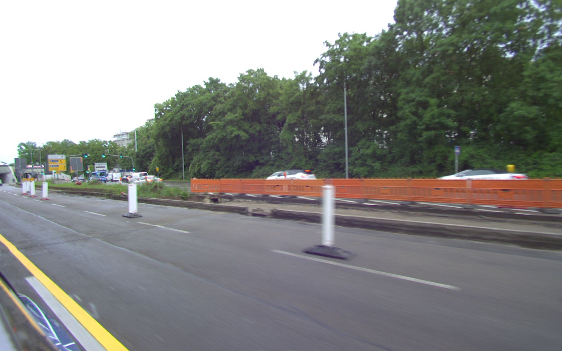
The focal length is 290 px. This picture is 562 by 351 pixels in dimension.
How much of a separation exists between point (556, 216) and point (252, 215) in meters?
9.68

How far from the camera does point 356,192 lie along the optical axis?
14006 mm

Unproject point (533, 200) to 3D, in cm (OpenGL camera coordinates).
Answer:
(853, -83, -970)

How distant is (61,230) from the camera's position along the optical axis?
28.6 feet

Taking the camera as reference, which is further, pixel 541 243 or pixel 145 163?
pixel 145 163

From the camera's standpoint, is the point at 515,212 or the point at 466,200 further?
the point at 466,200

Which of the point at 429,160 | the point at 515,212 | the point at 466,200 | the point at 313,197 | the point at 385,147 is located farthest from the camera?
the point at 385,147

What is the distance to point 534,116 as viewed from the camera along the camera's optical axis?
1850cm

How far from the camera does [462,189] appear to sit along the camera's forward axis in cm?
1109

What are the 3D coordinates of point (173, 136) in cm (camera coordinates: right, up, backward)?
(-1993, 721, -5662)

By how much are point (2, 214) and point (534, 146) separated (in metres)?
32.2

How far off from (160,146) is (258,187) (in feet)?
185

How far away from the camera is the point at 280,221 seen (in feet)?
34.9

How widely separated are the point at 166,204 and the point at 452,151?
21.3 meters

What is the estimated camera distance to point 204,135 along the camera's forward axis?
56624mm

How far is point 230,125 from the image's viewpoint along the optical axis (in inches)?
1555

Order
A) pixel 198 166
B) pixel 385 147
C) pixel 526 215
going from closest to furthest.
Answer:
pixel 526 215 → pixel 385 147 → pixel 198 166

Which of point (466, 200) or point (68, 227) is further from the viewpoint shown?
point (466, 200)

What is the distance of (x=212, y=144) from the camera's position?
156 ft

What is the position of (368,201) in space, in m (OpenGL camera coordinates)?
(4.30, -1.21, -13.74)

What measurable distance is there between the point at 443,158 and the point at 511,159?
4511mm

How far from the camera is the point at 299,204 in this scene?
15.4 metres

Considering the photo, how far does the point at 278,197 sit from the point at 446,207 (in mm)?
9301
